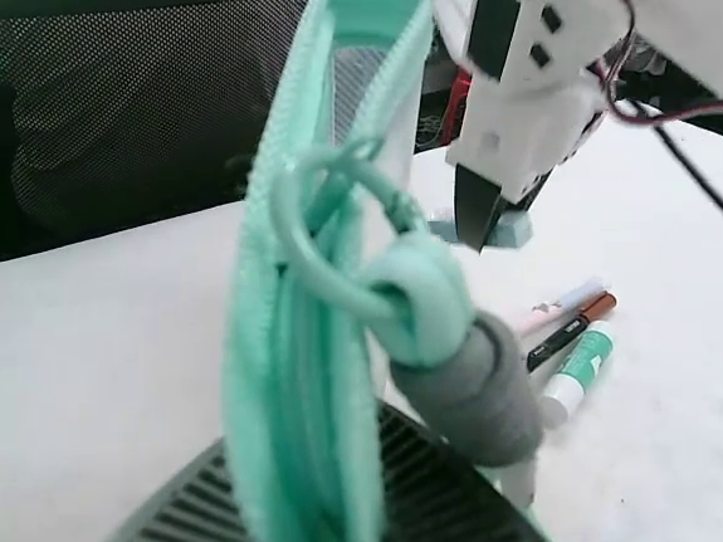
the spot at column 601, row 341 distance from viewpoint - 34.0 centimeters
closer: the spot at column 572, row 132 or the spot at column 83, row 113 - The spot at column 572, row 132
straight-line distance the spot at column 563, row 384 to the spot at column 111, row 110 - 51.8 centimeters
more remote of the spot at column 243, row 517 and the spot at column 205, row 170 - The spot at column 205, row 170
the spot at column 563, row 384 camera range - 31.0 centimeters
